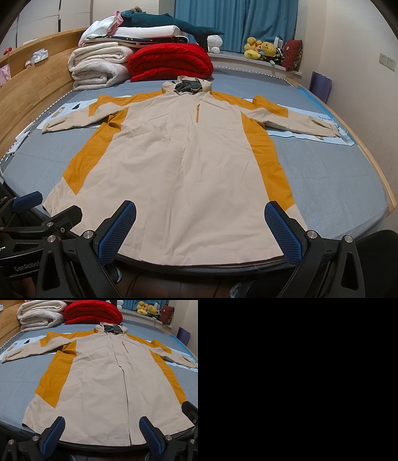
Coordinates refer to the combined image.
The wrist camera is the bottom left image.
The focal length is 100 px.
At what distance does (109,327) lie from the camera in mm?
707

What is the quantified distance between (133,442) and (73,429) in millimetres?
154

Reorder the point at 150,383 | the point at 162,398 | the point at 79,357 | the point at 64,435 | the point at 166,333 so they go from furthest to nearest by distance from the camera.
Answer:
the point at 166,333, the point at 79,357, the point at 150,383, the point at 162,398, the point at 64,435

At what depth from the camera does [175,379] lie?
1.244 ft

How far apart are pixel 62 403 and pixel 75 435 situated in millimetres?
106

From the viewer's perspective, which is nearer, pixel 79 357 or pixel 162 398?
pixel 162 398

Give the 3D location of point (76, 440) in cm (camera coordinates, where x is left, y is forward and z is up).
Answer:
(5.5, 20.0, -14.3)

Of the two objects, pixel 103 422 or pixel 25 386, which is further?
pixel 25 386

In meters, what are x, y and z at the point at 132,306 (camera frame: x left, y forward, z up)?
(-0.666, 1.545, 1.548)

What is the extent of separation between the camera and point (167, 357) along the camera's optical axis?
516 millimetres

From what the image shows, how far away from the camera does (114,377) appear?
34.3cm

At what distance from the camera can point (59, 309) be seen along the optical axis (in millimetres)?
741

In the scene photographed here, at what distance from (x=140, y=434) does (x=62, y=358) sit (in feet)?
1.384

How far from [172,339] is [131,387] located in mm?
1213

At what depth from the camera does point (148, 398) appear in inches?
11.72

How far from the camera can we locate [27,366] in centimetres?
40.1

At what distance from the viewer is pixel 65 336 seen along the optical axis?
1.945ft
